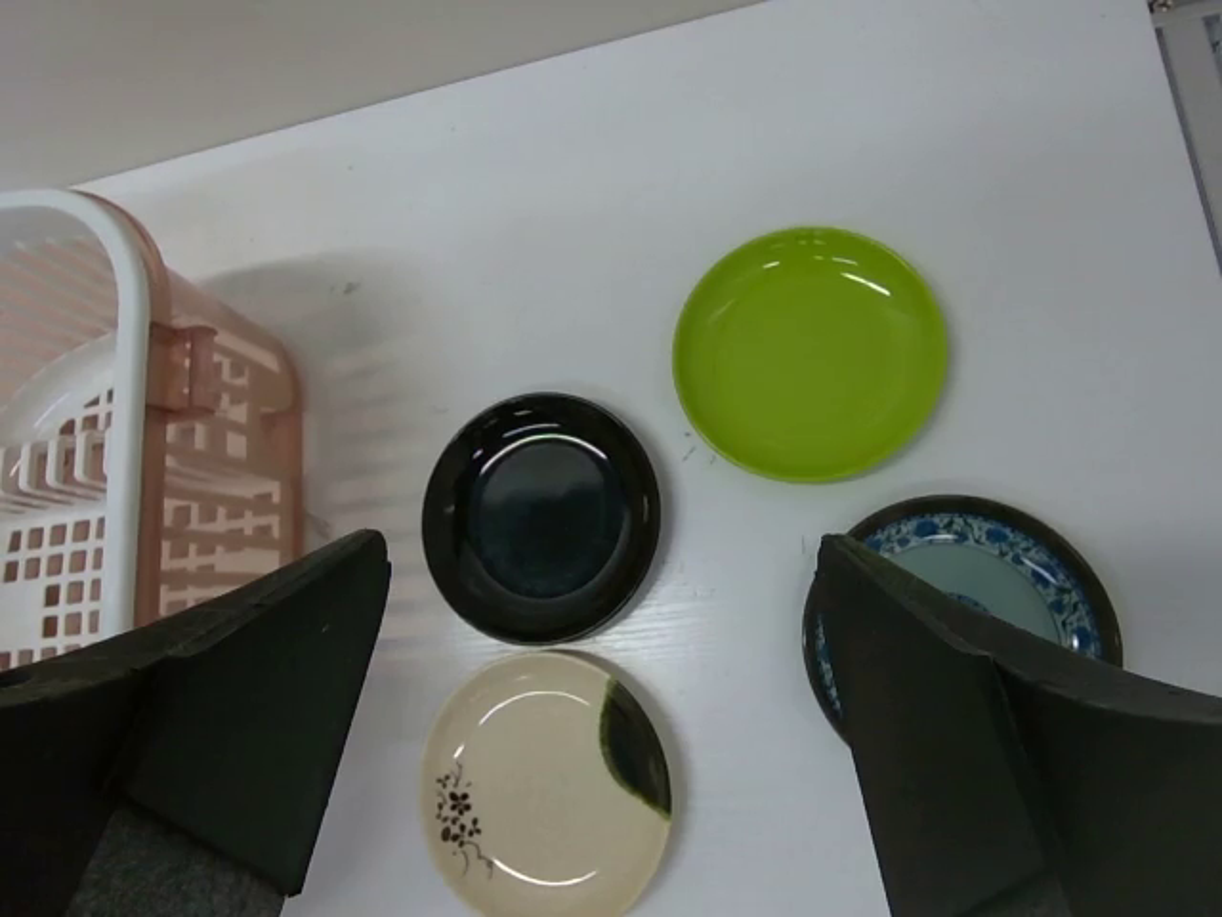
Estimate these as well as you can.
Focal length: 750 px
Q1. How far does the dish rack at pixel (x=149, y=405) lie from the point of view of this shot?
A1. 351 mm

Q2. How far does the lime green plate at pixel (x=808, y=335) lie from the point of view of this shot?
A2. 437 mm

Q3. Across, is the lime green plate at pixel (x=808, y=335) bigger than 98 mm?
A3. Yes

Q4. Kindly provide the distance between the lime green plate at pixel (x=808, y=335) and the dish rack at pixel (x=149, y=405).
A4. 346 mm

